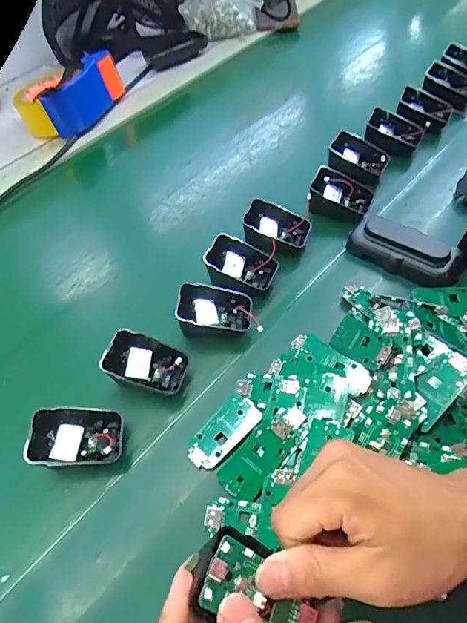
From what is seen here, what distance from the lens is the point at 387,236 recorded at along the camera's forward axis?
0.43m

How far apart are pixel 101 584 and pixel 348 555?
183 mm

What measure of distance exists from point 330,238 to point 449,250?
121 mm

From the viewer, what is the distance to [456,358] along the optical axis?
0.34 meters

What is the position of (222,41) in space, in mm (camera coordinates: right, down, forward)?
(-20, -485, 785)

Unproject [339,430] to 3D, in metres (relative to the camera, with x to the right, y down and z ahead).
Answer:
(0.078, 0.087, 0.323)

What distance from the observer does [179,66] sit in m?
0.76

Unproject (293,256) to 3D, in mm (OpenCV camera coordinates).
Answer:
(63, -57, 460)

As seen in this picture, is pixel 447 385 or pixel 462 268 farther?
pixel 462 268

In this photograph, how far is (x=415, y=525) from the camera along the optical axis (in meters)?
0.22

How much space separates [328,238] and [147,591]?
36.8 centimetres

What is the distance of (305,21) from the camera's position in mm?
1079

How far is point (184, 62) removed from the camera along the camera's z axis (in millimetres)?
755

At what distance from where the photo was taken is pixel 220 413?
1.174ft

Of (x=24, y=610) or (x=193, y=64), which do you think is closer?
(x=24, y=610)

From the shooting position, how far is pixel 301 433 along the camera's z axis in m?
0.33

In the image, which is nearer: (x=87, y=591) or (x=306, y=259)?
(x=87, y=591)

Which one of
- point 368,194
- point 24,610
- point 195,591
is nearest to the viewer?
point 195,591

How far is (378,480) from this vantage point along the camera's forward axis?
22.7cm

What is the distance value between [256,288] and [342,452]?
220mm

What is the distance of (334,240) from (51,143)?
1.432 feet

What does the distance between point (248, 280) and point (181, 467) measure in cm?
19.1

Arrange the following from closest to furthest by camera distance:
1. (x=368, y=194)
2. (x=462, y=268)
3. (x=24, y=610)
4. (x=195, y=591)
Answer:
(x=195, y=591) < (x=24, y=610) < (x=462, y=268) < (x=368, y=194)
